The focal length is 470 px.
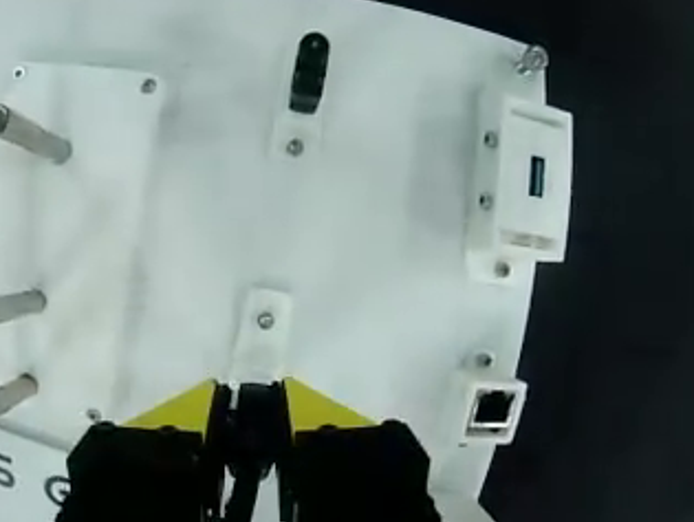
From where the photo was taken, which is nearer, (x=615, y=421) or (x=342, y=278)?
(x=342, y=278)

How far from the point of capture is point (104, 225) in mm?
132

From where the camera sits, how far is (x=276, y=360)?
0.476 ft

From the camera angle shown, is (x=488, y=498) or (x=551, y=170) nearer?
(x=551, y=170)

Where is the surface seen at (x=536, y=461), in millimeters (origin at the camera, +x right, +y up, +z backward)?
(81, -84, -171)

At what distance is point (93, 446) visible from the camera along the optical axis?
8.3 centimetres

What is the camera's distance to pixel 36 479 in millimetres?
131

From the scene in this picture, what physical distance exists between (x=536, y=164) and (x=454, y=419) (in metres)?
0.087

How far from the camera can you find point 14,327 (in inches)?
4.98

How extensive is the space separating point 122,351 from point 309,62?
106mm

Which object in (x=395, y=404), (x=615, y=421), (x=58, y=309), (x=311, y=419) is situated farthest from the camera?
(x=615, y=421)

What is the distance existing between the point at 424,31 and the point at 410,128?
0.038m

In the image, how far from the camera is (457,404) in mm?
150

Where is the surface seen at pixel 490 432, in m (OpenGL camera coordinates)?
(0.049, -0.057, -0.144)

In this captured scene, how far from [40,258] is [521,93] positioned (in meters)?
0.179

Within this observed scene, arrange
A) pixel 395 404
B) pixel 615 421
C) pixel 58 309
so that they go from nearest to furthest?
pixel 58 309
pixel 395 404
pixel 615 421

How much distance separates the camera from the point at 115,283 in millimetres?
133

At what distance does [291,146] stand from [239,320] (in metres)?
0.058

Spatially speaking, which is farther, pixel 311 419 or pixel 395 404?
pixel 395 404

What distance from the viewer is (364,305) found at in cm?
15.0

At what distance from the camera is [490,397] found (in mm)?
144

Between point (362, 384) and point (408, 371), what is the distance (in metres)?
0.016

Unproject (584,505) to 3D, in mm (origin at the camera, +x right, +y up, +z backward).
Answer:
(117, -116, -178)
